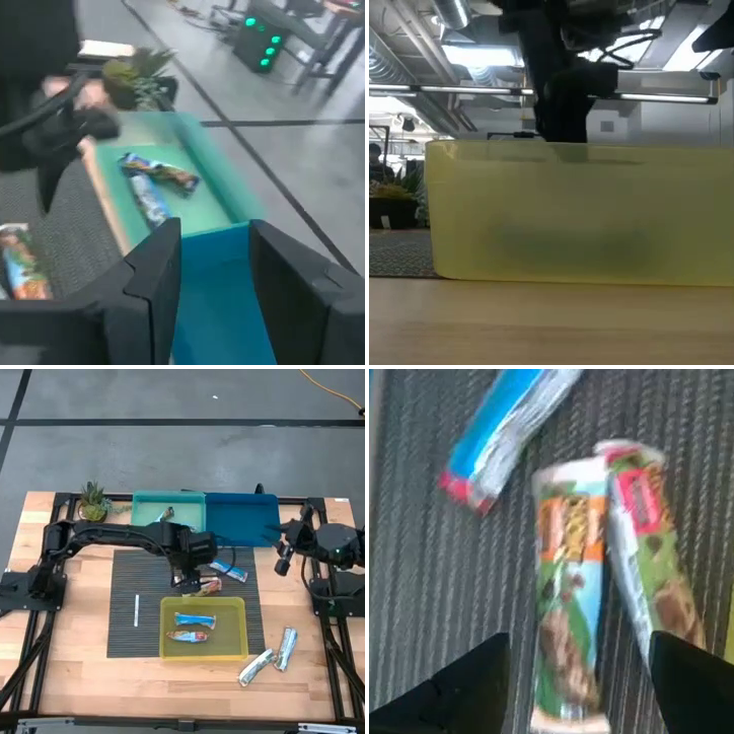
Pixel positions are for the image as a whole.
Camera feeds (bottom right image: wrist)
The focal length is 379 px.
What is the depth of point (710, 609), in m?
0.20
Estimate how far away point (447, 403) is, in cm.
20.2
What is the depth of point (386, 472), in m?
0.20
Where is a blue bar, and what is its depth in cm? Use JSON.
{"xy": [506, 427], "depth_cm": 17.8}
